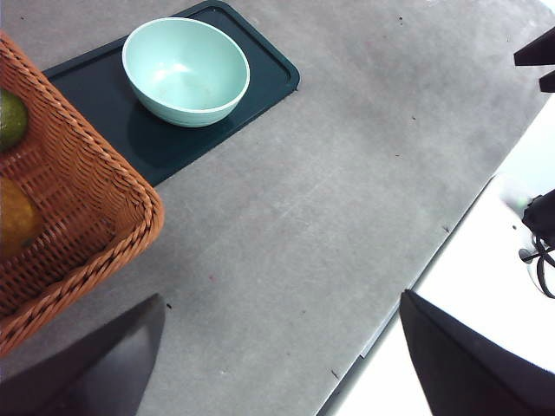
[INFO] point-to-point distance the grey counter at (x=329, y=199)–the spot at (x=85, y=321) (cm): 26.1
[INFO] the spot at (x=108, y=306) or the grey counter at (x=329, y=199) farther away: grey counter at (x=329, y=199)
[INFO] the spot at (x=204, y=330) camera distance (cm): 34.0
